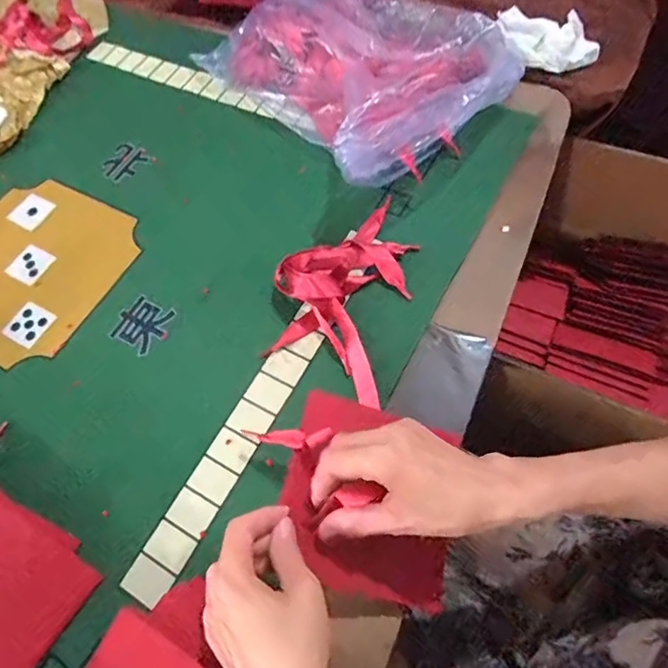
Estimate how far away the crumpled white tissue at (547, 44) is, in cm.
60.4
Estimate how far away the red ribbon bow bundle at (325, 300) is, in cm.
48.5
